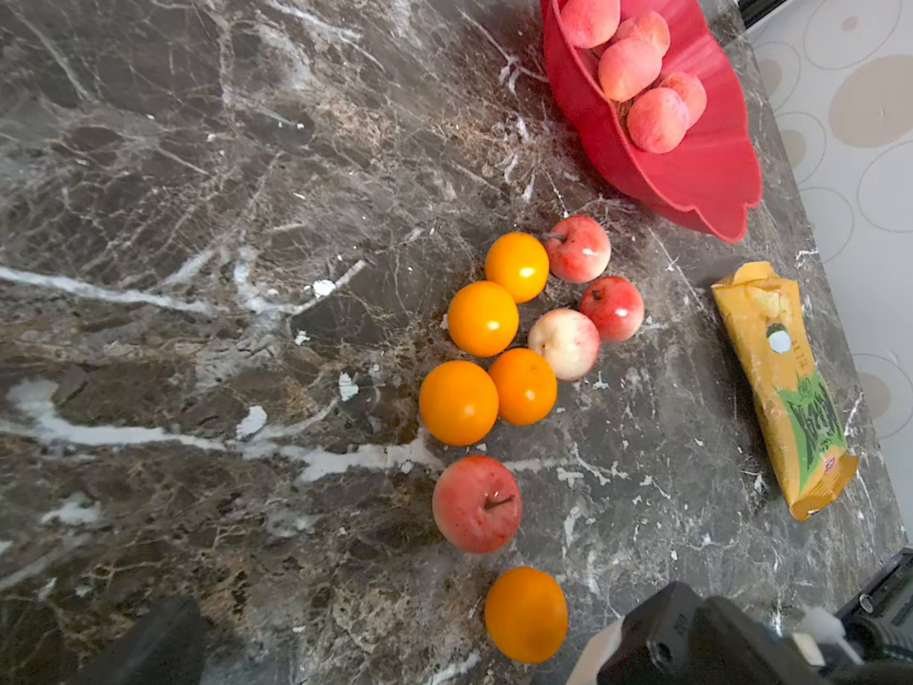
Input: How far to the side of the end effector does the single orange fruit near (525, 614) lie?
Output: 0.031 m right
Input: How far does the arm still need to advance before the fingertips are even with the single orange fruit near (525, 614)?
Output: 0.065 m
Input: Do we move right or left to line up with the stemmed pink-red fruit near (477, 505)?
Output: right
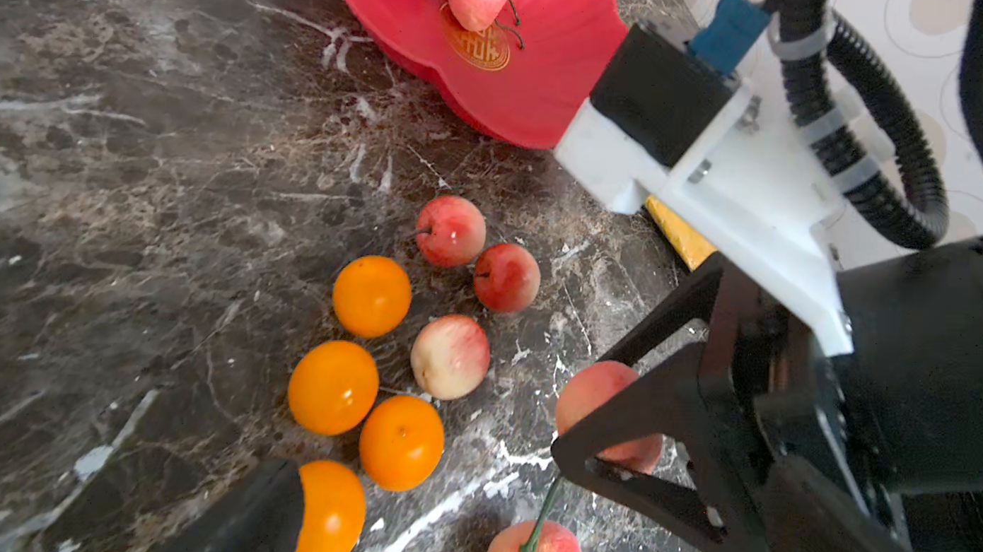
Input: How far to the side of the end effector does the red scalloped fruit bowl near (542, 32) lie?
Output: 0.009 m right
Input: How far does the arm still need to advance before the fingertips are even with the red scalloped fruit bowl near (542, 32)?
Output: 0.358 m
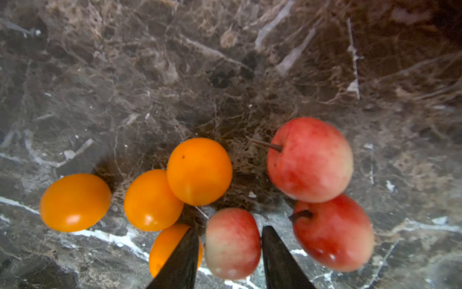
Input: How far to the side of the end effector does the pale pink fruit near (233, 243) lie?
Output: 0.001 m right
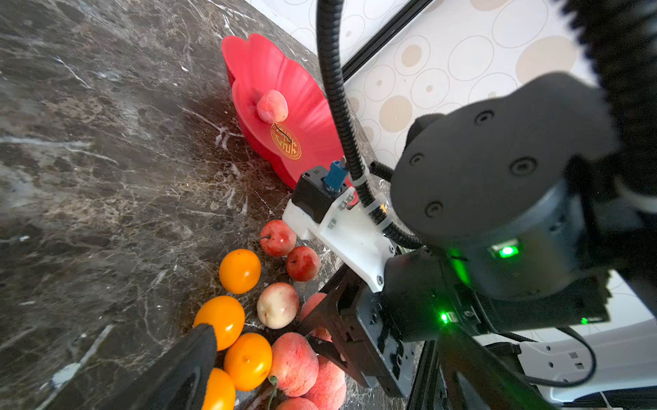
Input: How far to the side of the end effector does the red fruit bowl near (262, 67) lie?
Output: 0.091 m left
